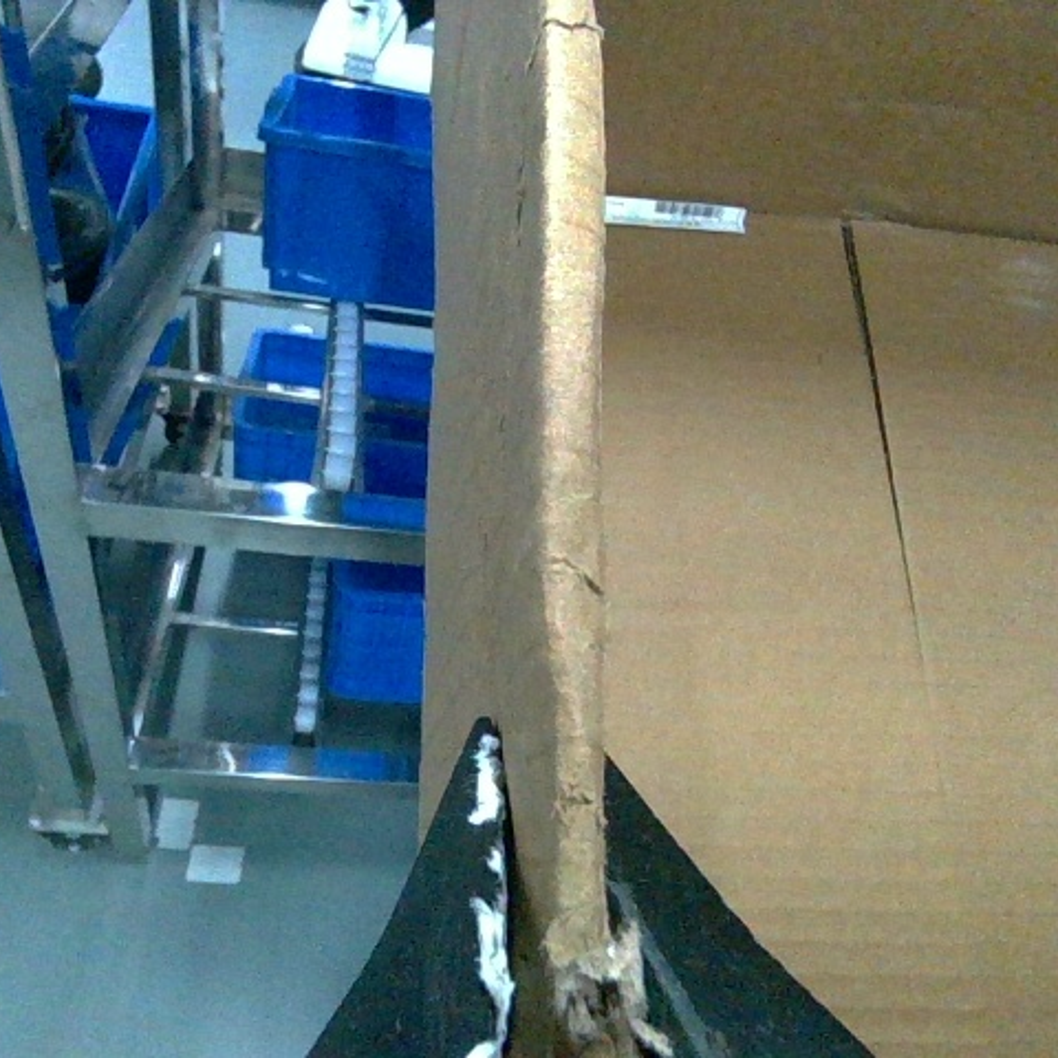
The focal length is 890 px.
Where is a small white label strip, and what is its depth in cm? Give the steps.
Pixel: (217, 865)
Opposite edges: (189, 862), (242, 866)
Apparent size = sqrt((242 - 189)^2 + (866 - 862)^2) = 53 px
True size: about 6.6 cm
Distance from the camera = focal length * true size / apparent size = 890 * 6.6 / 53 = 110.8 cm
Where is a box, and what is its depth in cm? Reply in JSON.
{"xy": [781, 494], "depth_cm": 28.9}
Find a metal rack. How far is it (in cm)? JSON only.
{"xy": [120, 512], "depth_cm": 63.3}
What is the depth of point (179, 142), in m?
1.13
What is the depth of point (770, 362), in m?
0.30
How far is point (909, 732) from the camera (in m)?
0.27
